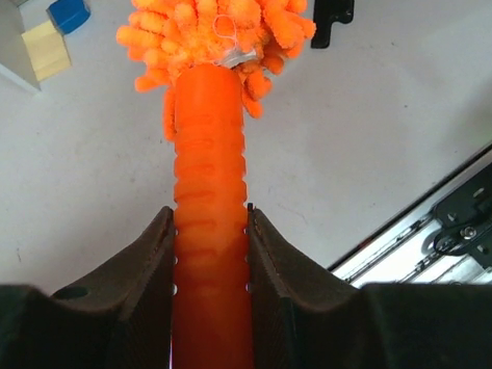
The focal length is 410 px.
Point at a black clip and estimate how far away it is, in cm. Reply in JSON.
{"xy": [335, 6], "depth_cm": 45.8}
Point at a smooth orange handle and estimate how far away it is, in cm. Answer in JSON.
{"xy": [212, 347], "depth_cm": 11.8}
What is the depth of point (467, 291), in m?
0.035
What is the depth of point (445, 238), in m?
0.376
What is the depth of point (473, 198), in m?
0.375
